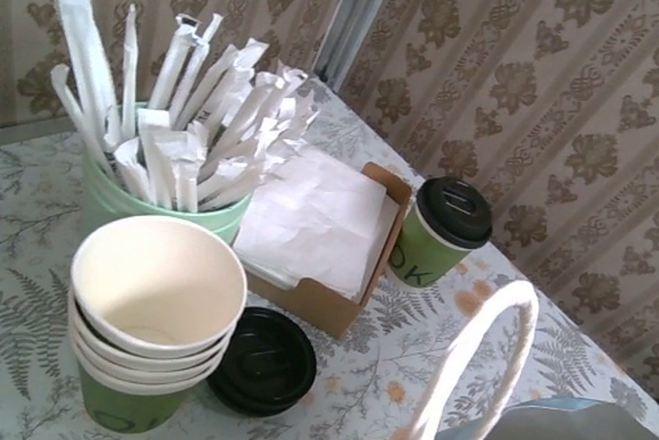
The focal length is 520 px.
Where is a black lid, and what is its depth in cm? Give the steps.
Position in the image: (454, 210)
Edges: (426, 181), (486, 241)
Apparent span = sqrt((486 - 426)^2 + (241 - 181)^2) = 85 px
True span: about 8.6 cm
Distance from the camera = focal length * true span / apparent span = 520 * 8.6 / 85 = 52.6 cm
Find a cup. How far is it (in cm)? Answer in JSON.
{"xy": [158, 285], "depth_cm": 32.2}
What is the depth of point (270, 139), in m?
0.28
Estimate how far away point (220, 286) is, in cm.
30.9
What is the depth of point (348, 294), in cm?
47.6
